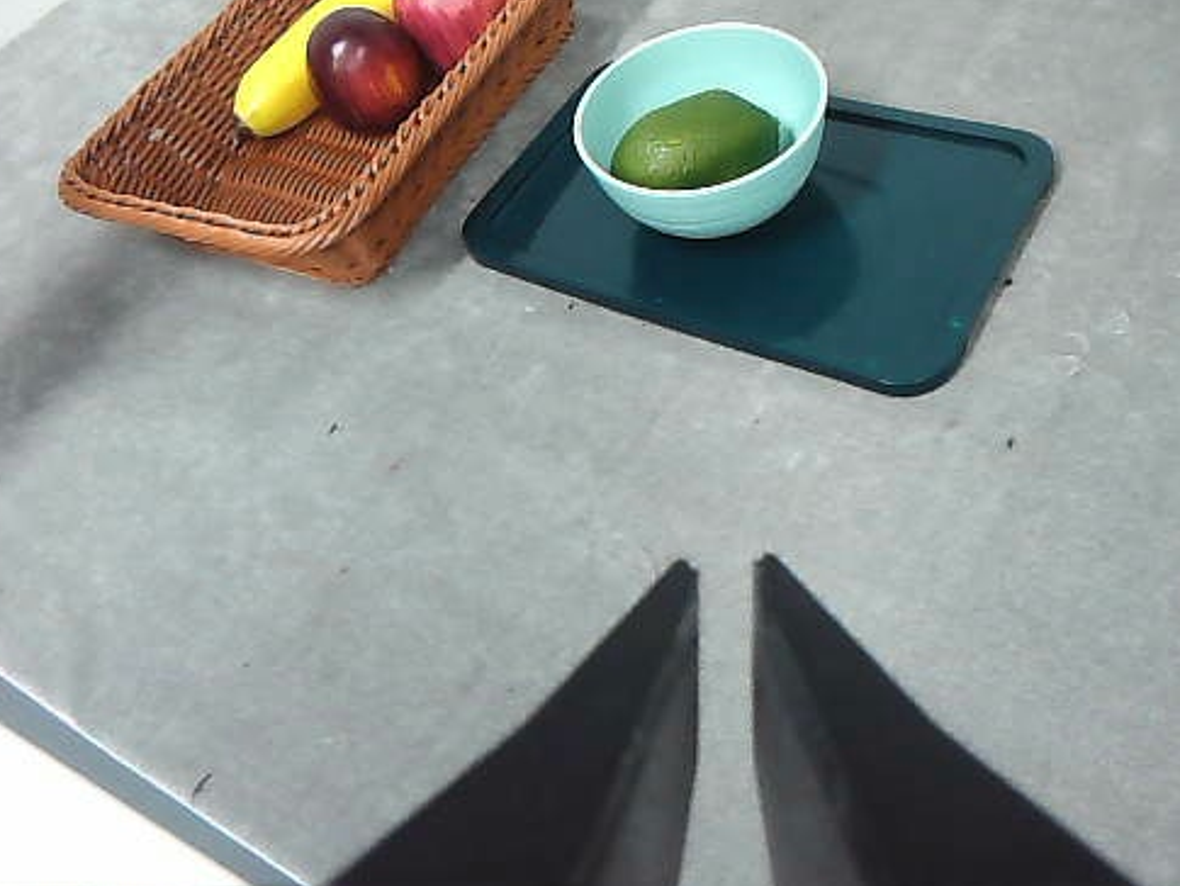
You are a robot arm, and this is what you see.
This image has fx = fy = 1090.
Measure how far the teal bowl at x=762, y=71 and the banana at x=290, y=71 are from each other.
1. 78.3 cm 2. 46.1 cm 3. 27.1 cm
3

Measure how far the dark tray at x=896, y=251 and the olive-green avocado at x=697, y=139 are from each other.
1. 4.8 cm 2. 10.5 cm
2

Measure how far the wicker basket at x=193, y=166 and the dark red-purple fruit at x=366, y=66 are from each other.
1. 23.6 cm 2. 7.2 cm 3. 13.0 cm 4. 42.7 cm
3

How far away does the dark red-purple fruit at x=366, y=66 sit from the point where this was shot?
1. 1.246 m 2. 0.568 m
2

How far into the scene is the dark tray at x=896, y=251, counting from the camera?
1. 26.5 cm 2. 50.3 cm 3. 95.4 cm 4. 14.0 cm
2

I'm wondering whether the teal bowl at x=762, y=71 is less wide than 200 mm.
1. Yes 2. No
1

